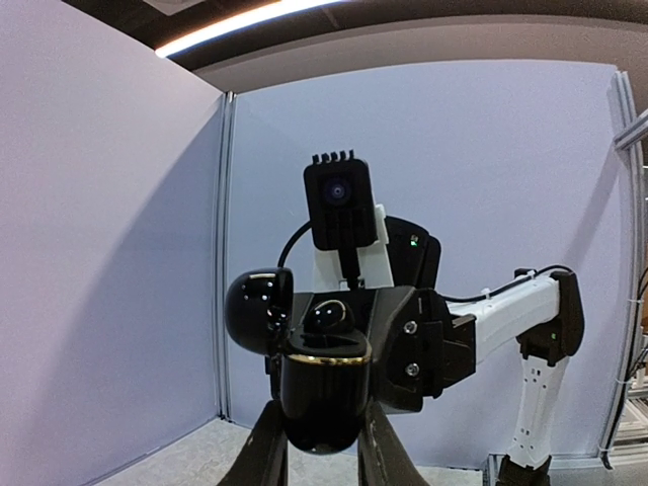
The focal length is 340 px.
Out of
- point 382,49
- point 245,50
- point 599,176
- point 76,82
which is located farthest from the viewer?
point 245,50

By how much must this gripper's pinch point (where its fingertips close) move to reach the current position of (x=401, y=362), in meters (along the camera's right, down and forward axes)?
(0.038, 0.007, 0.061)

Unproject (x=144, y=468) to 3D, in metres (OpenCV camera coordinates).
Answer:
(-0.381, 0.496, 0.561)

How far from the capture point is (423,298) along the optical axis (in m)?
0.19

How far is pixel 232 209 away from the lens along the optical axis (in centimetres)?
93.0

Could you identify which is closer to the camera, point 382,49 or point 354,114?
point 354,114

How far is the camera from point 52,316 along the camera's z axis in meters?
0.47

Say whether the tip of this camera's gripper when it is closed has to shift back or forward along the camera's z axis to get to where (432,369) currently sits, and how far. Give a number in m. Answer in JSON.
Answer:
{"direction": "forward", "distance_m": 0.082}

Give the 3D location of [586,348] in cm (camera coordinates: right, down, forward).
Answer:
(57.3, 23.9, 56.7)

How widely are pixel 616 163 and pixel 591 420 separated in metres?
0.58

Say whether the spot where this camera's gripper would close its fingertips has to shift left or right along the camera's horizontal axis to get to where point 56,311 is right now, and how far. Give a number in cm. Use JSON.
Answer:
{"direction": "left", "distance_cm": 47.6}

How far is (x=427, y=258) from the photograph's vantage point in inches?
10.91

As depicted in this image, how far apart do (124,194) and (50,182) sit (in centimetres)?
17.7

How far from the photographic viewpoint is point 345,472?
0.63 m

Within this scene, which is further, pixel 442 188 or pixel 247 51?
pixel 247 51

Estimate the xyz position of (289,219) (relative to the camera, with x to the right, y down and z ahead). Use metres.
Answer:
(-0.081, -0.047, 0.858)

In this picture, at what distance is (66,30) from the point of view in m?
0.45

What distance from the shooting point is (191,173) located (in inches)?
32.66

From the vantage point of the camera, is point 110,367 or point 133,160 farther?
point 133,160

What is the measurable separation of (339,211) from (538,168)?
2.122 feet

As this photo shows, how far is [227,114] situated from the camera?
0.94m

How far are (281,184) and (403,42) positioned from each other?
5.764 ft

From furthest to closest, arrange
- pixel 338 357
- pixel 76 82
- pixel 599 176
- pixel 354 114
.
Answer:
1. pixel 354 114
2. pixel 599 176
3. pixel 76 82
4. pixel 338 357

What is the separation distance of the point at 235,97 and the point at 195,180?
29.3 centimetres

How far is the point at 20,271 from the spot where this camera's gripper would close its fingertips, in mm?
599

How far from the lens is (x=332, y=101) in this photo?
0.82 metres

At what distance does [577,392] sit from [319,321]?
807mm
